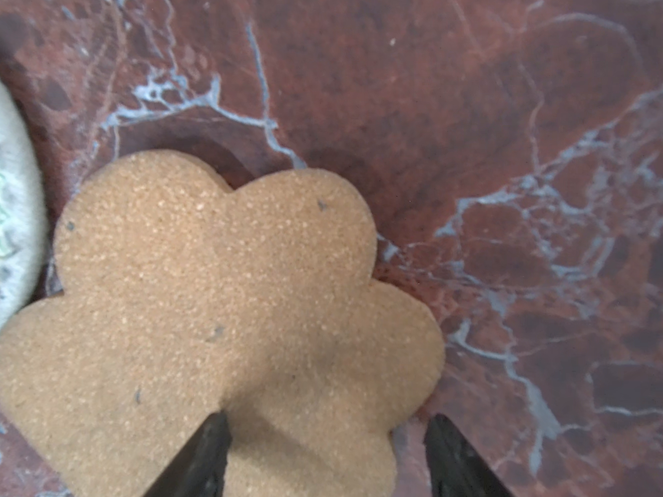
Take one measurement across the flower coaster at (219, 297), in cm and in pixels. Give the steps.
Physical size ≈ 12.2 cm
Edge pixels: (0, 334), (444, 352)
Size in the image = √((444 - 0)² + (352 - 334)²) = 444 px
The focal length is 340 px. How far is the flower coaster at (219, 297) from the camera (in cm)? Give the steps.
Depth = focal length · physical size / size in the image = 340 · 12.2 / 444 = 9.3 cm
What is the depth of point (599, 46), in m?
0.079
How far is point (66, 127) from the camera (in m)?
0.089
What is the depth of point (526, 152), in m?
0.084
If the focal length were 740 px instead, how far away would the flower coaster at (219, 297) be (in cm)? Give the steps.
Depth = focal length · physical size / size in the image = 740 · 12.2 / 444 = 20.3 cm
